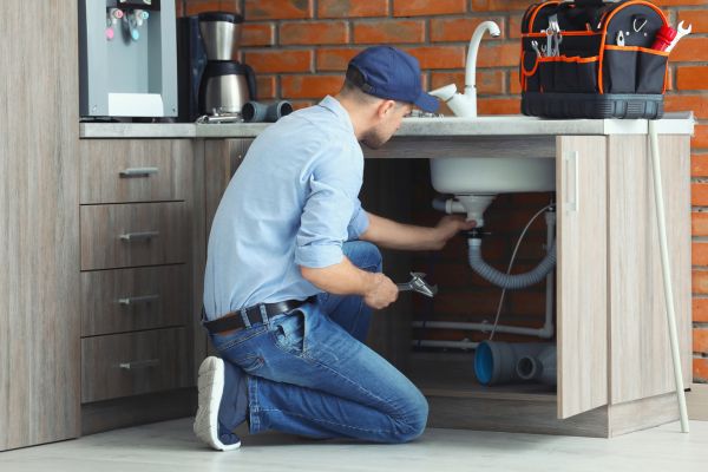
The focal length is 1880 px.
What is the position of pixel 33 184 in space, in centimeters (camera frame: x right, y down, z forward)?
(-72, -12, 423)

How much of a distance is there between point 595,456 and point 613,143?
0.69m

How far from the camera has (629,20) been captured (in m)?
4.11

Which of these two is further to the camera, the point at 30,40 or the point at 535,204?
the point at 535,204

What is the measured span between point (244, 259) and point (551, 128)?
72cm

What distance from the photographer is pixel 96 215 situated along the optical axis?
14.6 ft

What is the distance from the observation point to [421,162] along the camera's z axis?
5194 millimetres

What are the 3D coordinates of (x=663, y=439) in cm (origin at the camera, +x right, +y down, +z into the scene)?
(70, 46, 428)

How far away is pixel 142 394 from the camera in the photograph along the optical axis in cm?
466

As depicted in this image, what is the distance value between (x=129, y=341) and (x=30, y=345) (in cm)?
37

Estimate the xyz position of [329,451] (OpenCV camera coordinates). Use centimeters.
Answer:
(-5, 48, 416)

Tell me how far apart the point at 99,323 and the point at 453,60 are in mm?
1336

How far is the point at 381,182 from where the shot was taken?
4.93m

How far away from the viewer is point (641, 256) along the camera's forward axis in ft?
14.3

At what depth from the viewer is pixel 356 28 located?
533 centimetres

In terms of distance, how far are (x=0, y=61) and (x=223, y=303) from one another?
2.35 feet

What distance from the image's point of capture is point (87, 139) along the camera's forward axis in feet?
14.4

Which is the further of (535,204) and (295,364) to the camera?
(535,204)

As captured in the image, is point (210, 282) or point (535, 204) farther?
point (535, 204)

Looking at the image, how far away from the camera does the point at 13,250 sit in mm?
4171

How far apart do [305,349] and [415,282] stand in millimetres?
564
